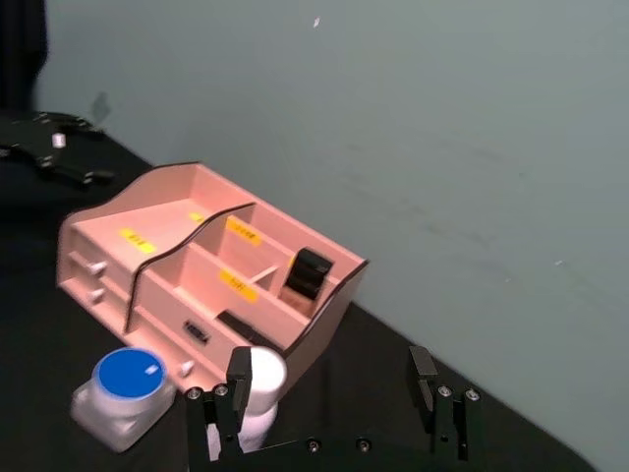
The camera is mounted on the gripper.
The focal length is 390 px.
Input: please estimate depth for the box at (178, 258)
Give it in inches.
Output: The camera is 16 in from the box at (178, 258).
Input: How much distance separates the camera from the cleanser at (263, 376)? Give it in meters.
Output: It's 0.25 m away.
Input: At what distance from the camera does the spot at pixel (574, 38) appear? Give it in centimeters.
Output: Its depth is about 43 cm.
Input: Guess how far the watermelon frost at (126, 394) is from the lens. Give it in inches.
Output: Roughly 12 in.
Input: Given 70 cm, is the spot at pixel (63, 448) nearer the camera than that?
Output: Yep
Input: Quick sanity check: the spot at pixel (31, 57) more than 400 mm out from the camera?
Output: Yep
